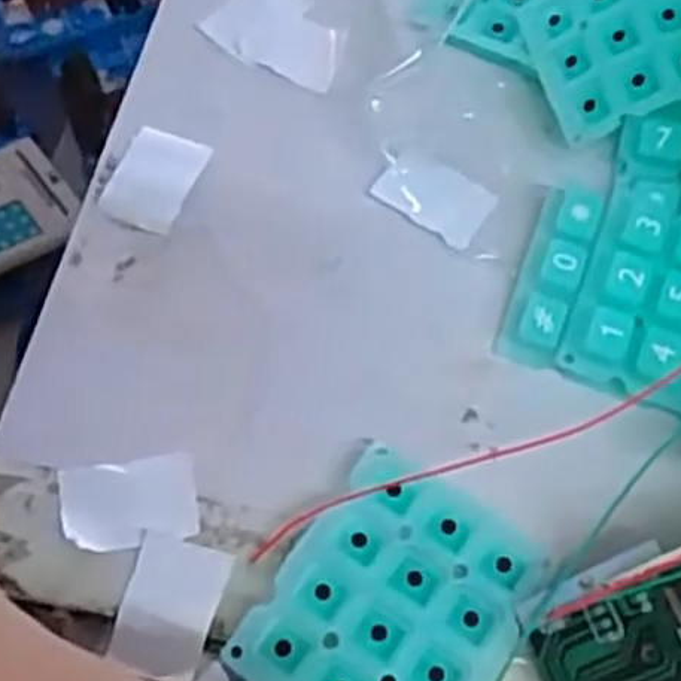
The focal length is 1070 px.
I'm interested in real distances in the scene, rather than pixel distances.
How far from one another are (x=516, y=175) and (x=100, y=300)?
11.6 cm

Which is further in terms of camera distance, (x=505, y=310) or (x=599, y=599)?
(x=505, y=310)

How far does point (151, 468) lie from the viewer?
25.6 centimetres

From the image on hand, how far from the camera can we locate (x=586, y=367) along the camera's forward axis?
26.0cm

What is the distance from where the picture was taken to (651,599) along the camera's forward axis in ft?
0.731

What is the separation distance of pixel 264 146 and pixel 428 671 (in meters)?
0.143

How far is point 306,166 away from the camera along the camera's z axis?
0.290 m

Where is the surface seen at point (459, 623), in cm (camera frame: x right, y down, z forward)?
(2.6, 6.2, 23.6)

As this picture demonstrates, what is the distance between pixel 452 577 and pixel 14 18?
40.02 inches

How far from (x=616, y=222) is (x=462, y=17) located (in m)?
0.082

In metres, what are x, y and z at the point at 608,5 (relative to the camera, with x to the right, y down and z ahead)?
(0.073, -0.091, 0.283)

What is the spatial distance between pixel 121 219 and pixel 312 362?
0.063m

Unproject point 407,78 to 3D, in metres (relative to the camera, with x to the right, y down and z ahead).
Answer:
(0.019, -0.074, 0.298)

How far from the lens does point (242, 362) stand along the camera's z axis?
26.7 cm

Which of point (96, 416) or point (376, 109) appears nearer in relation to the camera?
point (96, 416)

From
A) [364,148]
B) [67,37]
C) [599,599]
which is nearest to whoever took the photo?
[599,599]

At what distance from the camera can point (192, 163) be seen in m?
0.288

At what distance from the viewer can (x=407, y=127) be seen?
0.960 feet

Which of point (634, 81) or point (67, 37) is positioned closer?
point (634, 81)

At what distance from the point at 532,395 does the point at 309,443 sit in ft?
0.188

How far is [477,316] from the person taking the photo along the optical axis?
274mm

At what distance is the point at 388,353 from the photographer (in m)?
0.270

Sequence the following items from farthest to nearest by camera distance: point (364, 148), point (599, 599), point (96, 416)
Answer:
point (364, 148), point (96, 416), point (599, 599)
